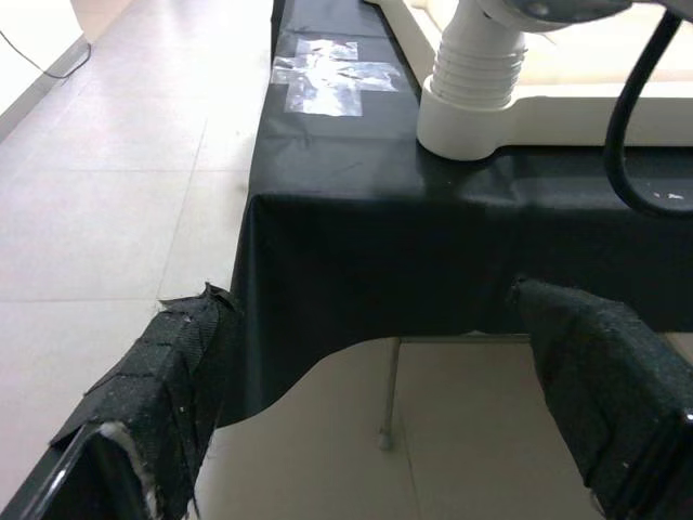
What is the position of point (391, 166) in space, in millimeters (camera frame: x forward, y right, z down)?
(271, 25, -56)

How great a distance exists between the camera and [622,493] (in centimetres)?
6.7

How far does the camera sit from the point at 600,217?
256mm

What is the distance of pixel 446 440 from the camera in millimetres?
832

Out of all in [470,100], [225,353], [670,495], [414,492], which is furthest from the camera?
[414,492]

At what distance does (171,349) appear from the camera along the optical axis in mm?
72

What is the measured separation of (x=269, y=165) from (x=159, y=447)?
0.213 metres

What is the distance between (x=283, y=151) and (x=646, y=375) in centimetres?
24.2

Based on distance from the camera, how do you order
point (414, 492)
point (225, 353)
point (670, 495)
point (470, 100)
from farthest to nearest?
point (414, 492) → point (470, 100) → point (225, 353) → point (670, 495)

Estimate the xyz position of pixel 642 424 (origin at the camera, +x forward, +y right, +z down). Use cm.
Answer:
(6.3, 4.2, 2.4)

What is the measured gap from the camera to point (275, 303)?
277 mm

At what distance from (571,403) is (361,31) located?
44.6 cm

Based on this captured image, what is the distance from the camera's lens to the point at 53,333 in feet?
3.071

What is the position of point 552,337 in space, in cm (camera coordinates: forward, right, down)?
(8.8, 4.0, 1.6)

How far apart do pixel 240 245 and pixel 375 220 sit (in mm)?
79

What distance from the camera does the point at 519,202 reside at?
255 mm

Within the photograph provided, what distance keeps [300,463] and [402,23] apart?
709mm

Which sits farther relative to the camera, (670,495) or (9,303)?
(9,303)

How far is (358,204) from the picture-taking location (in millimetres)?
249

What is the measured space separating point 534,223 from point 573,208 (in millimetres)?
25

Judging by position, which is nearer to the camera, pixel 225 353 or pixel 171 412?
pixel 171 412

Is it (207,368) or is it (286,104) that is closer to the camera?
(207,368)

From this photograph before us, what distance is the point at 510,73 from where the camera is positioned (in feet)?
0.808
